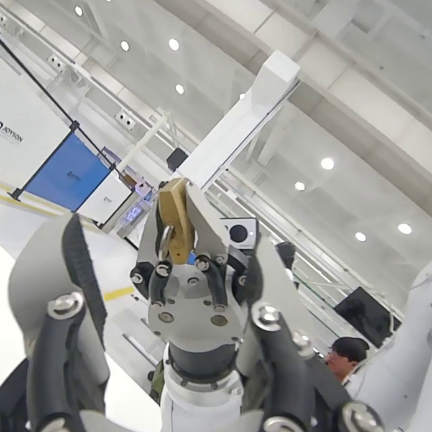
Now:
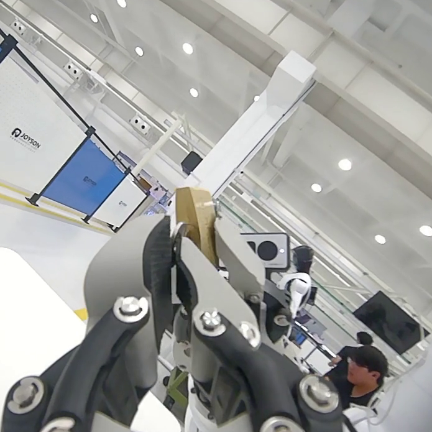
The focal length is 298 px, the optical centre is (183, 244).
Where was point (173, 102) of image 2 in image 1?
[158, 98]
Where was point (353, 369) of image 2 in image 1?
[334, 359]
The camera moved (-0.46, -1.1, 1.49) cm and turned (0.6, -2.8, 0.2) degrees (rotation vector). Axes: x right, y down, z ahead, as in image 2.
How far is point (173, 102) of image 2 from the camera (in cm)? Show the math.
In image 1: (158, 98)
Lens distortion: small
Without the rotation = (158, 98) rotated by (-0.6, 2.8, -0.2) degrees = (172, 102)
Parallax in x = 172 - 173 = -1 px, too small to triangulate
Estimated depth: about 717.9 cm
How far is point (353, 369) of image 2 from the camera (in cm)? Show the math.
In image 1: (334, 359)
Lens distortion: too large to triangulate
Estimated depth: about 167.9 cm
